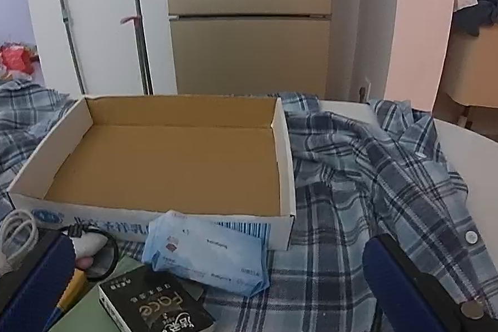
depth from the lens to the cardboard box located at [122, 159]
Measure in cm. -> Around 35.8 cm.
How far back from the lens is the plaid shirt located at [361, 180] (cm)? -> Looks like 30.2 cm.
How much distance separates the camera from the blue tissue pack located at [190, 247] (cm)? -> Estimated at 21.1 cm.
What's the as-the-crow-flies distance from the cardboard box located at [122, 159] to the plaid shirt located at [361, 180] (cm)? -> Close to 24.5 cm.
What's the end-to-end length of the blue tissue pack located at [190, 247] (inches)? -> 3.3 in or so.
